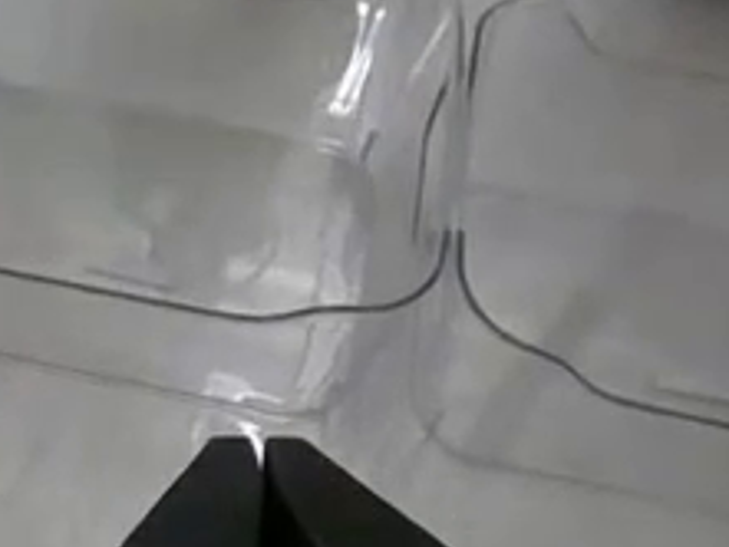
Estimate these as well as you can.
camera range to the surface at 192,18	55.4 cm
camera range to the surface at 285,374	45.6 cm
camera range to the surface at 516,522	44.3 cm
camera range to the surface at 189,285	47.0 cm
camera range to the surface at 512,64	58.1 cm
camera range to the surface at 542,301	50.3 cm
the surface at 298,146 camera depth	52.3 cm
